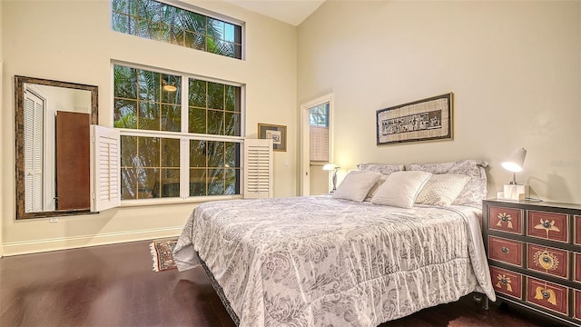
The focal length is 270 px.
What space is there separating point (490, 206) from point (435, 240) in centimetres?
61

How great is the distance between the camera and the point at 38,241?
11.1ft

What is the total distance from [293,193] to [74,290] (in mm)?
3632

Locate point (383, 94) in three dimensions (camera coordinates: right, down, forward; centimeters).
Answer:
(121, -90, 352)

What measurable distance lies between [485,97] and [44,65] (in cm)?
500

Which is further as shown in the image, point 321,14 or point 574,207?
point 321,14

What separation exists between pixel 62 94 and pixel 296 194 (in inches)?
154

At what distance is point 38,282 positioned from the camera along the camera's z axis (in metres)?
2.48

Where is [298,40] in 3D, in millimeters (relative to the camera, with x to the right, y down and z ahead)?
(154, -2459, 5414)

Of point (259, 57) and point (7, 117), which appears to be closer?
point (7, 117)

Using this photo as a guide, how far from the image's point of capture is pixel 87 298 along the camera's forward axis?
2.18m

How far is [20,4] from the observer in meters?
3.28

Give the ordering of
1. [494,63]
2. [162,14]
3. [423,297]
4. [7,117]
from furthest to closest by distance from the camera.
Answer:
[162,14]
[7,117]
[494,63]
[423,297]

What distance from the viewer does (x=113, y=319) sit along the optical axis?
6.19ft

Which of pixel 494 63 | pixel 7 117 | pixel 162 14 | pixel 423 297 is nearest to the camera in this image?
pixel 423 297

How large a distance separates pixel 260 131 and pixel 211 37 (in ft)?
5.95

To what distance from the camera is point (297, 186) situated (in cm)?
536

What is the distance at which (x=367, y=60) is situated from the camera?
3775 millimetres

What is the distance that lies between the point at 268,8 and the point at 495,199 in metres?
4.55

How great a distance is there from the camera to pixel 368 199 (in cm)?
289

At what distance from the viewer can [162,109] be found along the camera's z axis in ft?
14.0

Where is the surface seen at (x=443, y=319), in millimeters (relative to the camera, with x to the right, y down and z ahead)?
(1077, 1096, 1907)

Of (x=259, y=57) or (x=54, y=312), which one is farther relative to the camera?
(x=259, y=57)
